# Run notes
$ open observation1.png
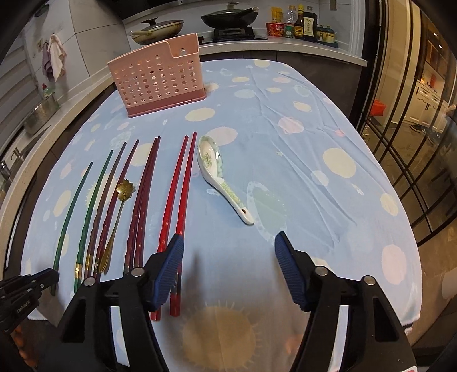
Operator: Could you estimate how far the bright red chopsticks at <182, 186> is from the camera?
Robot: ~196 millimeters
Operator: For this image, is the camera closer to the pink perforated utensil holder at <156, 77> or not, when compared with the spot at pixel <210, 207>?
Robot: no
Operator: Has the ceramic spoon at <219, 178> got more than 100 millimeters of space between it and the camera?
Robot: yes
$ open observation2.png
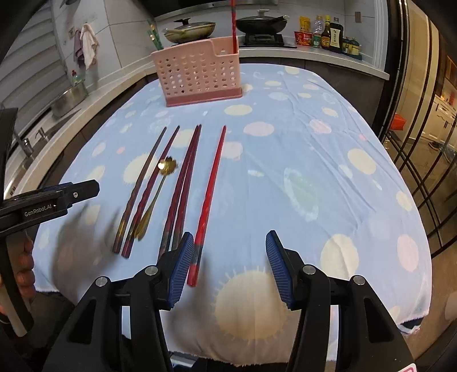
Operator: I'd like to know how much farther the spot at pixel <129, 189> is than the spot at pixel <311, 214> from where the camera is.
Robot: ~49 millimeters
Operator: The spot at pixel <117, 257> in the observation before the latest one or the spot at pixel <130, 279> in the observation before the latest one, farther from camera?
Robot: the spot at pixel <117, 257> in the observation before the latest one
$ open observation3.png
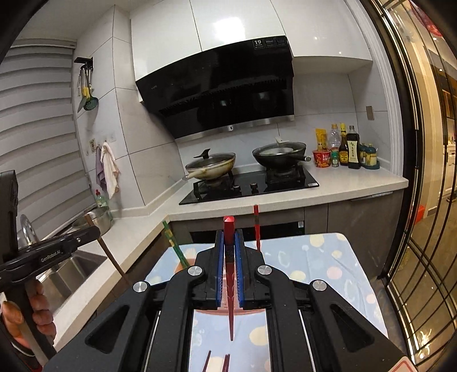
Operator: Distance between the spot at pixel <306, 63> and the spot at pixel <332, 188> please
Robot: ~720 millimeters
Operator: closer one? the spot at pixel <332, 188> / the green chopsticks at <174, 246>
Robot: the green chopsticks at <174, 246>
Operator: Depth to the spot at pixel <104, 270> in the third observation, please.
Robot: ~486 millimeters
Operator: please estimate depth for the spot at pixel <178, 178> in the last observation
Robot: ~1327 millimeters
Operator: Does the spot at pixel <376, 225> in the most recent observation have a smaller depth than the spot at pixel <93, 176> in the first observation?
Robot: no
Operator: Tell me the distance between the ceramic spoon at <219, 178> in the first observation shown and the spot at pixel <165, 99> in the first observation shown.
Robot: ~242 millimeters
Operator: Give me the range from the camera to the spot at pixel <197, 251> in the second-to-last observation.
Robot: ~157 millimeters
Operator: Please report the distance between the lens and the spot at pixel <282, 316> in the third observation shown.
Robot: ~47 millimeters
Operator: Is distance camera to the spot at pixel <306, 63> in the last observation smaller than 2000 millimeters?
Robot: yes
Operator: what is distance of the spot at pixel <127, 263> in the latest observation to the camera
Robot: ~556 millimeters
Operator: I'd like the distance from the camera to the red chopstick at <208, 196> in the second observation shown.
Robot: ~195 millimeters
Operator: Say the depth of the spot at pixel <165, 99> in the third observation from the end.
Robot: ~312 millimeters
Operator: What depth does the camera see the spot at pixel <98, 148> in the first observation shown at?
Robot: ~273 millimeters
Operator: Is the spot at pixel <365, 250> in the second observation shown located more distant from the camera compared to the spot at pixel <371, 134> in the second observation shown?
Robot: no
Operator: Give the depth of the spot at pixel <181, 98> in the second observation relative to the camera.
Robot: ~355 millimeters
